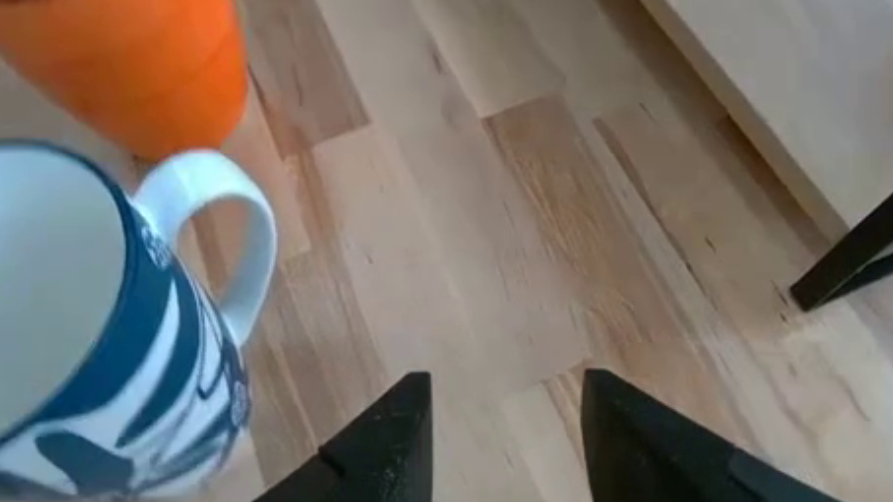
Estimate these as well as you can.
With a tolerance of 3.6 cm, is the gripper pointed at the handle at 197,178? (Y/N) N
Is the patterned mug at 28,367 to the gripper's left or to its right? Left
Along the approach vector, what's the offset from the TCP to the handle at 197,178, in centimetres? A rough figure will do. 7 cm
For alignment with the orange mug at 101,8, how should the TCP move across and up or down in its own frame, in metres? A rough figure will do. Left by 0.12 m, up by 0.07 m
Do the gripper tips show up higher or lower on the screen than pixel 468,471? Higher
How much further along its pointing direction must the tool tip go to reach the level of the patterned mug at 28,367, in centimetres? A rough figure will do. 6 cm
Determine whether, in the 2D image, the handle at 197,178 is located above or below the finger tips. Above
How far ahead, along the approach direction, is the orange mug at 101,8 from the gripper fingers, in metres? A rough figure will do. 0.12 m
